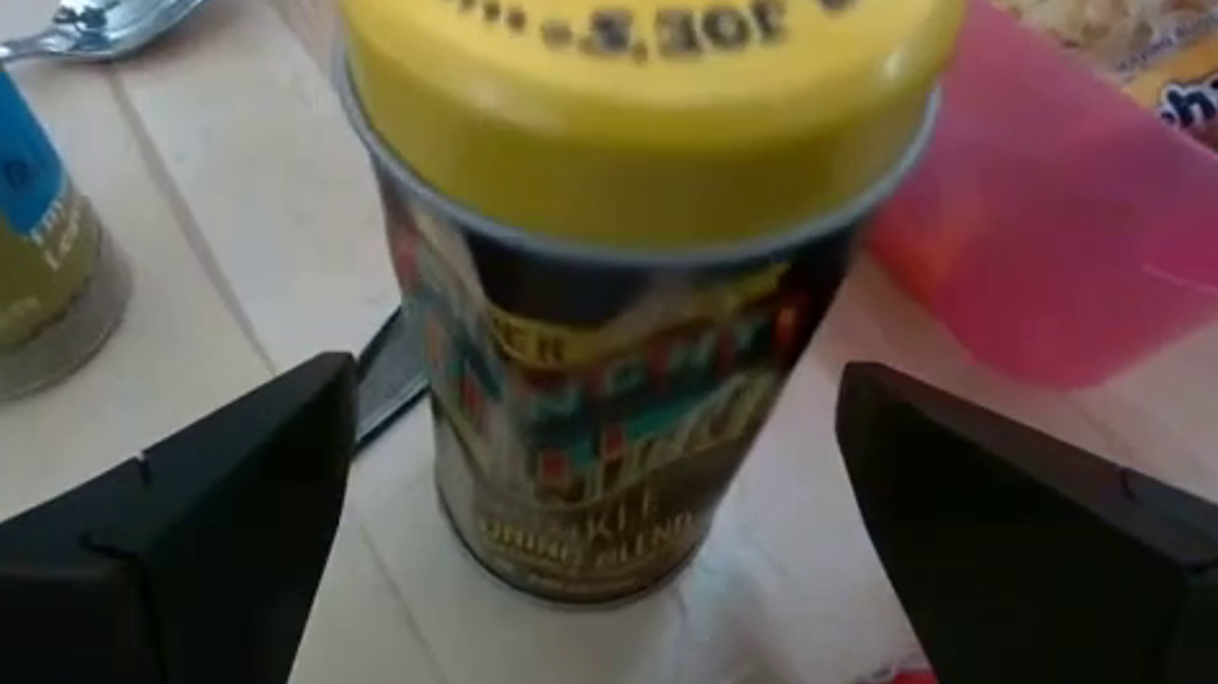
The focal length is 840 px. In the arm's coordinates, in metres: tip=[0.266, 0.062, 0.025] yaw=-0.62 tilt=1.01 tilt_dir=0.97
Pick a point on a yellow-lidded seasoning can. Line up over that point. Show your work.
Yellow-lidded seasoning can: at (638, 171)
Where the gripper would land: (607, 393)
Offset right in the picture: about -0.001 m
Offset up in the picture: about -0.017 m (measured in the arm's xy plane; from this camera angle, the point appears above the landing spot)
Picture right, in the arm's axes = (cos(yaw), sin(yaw)) = (cos(-0.62), sin(-0.62)) = (0.814, -0.581)
Picture up, in the arm's axes = (-sin(yaw), cos(yaw)) = (0.581, 0.814)
Move = offset right * picture right + offset up * picture up = -0.001 * (0.814, -0.581) + (-0.017) * (0.581, 0.814) = (-0.011, -0.013) m
Target = tip + move = (0.266, 0.062) + (-0.011, -0.013) = (0.255, 0.049) m
Distance to move = sqrt((-0.011)^2 + (-0.013)^2) = 0.017 m
Lined up before the move (within 0.02 m)? 0.017 < 0.02, so yes
